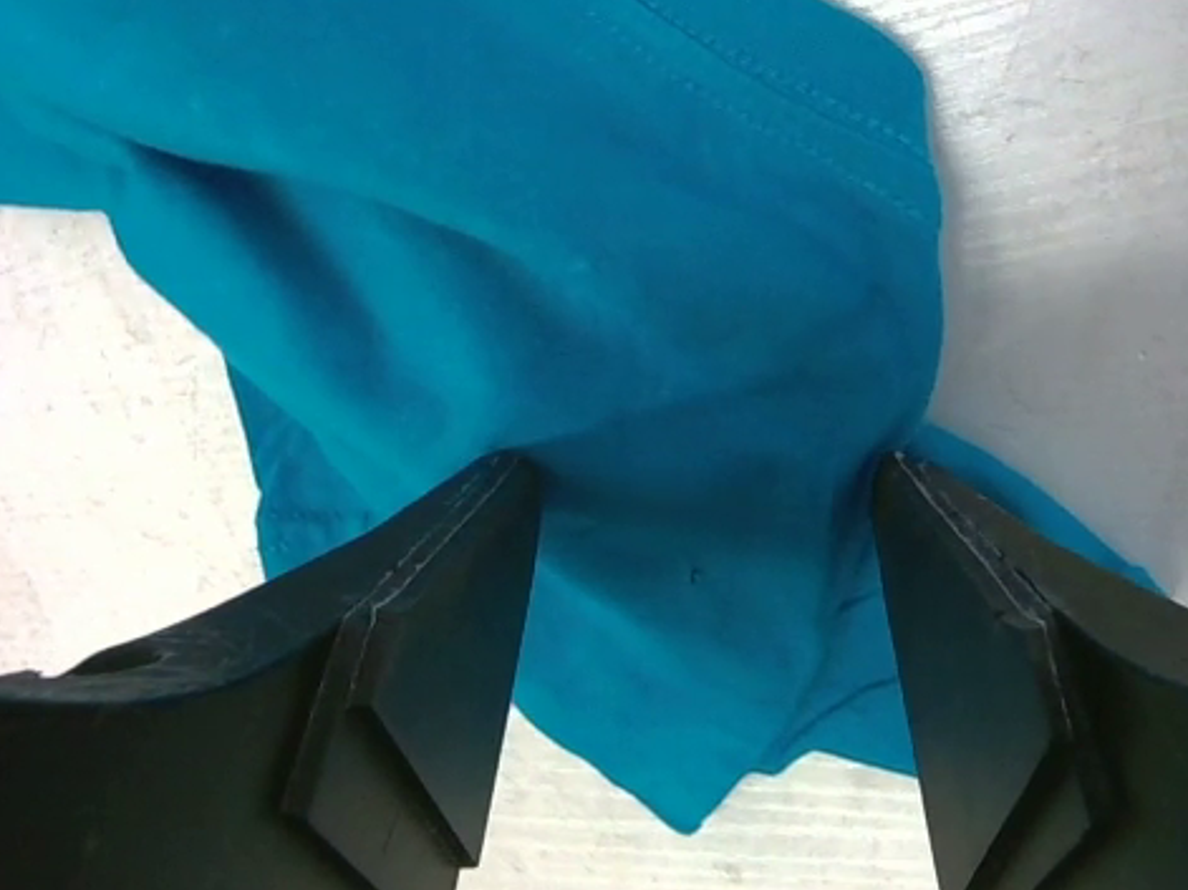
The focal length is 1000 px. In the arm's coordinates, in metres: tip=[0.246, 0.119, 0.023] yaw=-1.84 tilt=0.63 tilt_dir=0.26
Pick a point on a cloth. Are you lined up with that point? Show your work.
Cloth: pixel (495, 162)
Going straight down, the gripper lands at: (709, 440)
Error right in the image ≈ -0.035 m
Error up in the image ≈ 0.042 m
Image right, in the arm's axes = (cos(yaw), sin(yaw)) = (cos(-1.84), sin(-1.84)) = (-0.266, -0.964)
Image up, in the arm's axes = (-sin(yaw), cos(yaw)) = (0.964, -0.266)
Move = error right * image right + error up * image up = -0.035 * (-0.266, -0.964) + 0.042 * (0.964, -0.266) = (0.050, 0.023) m
New position = tip + move = (0.246, 0.119) + (0.050, 0.023) = (0.296, 0.142) m
Length of the move = sqrt(0.050^2 + 0.023^2) = 0.055 m
Lined up (within 0.02 m)? 0.055 >= 0.02, so no
